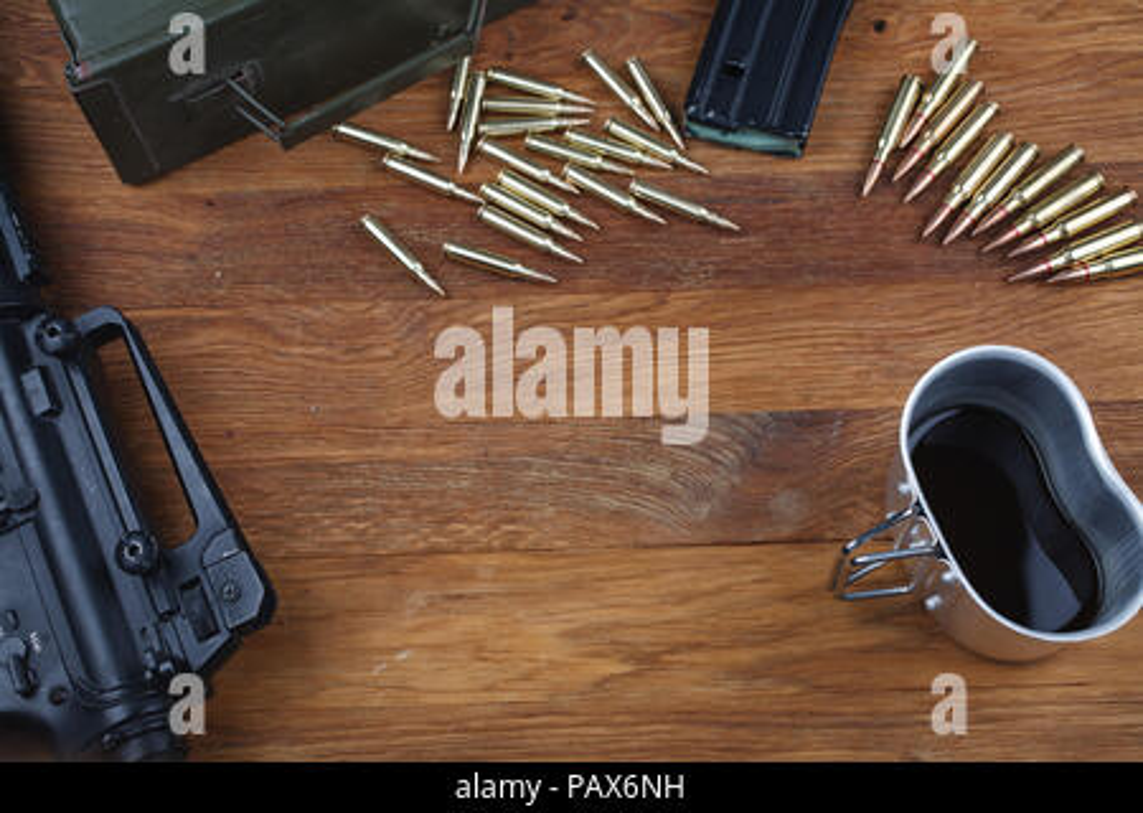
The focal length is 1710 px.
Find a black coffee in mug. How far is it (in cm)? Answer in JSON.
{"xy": [1004, 519], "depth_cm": 62.7}
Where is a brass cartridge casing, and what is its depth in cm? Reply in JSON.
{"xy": [1050, 209], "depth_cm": 69.0}
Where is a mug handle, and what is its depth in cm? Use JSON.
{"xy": [880, 560], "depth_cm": 60.6}
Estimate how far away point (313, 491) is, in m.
0.664
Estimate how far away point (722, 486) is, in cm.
66.3
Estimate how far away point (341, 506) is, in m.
0.663
